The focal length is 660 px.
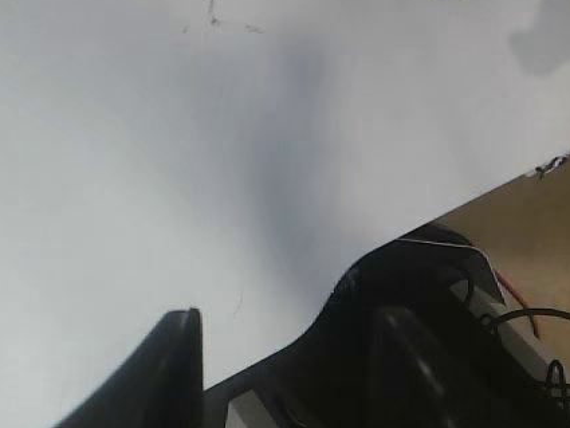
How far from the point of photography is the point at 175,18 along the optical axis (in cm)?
34.8

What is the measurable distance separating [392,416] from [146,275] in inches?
10.66

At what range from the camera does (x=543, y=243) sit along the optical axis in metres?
1.354

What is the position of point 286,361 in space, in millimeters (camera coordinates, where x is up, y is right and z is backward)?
(-205, 2, -933)

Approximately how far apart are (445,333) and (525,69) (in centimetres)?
57.4

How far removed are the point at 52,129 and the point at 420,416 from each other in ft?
0.974

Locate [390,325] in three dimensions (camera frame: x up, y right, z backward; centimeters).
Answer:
(-1.8, 1.7, -10.9)

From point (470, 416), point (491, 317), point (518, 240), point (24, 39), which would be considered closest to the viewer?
point (470, 416)

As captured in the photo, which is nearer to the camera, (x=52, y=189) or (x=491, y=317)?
(x=52, y=189)

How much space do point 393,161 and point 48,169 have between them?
19.0cm

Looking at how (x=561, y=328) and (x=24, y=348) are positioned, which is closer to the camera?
(x=24, y=348)

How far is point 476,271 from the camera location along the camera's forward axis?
113.2 centimetres

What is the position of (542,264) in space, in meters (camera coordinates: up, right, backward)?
(-0.102, 0.522, -1.360)

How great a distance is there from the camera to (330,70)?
14.47 inches

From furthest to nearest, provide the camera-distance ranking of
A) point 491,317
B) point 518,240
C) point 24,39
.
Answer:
point 518,240, point 491,317, point 24,39

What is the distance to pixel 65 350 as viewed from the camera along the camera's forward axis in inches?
14.06

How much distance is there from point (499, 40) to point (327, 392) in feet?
1.883

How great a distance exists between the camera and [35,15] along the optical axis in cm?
33.5

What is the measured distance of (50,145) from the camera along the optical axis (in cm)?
34.3

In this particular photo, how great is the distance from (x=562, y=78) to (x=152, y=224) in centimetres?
25.5

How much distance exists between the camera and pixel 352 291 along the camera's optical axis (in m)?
1.083

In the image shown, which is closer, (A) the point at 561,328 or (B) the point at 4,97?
(B) the point at 4,97

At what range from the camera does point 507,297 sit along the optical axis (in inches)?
51.22
